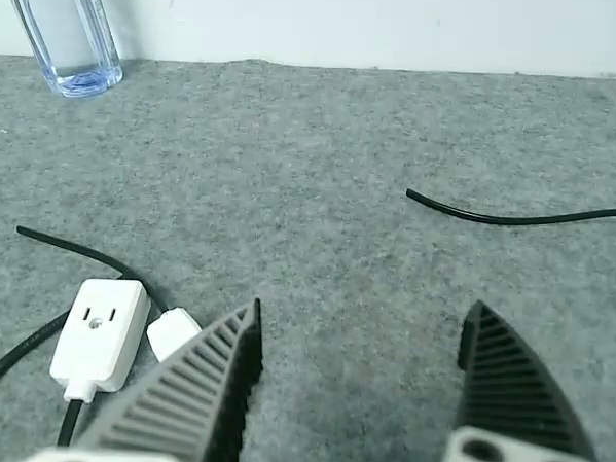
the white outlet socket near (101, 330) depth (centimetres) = 20.9
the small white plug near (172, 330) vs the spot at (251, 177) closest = small white plug near (172, 330)
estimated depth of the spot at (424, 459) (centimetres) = 19.0
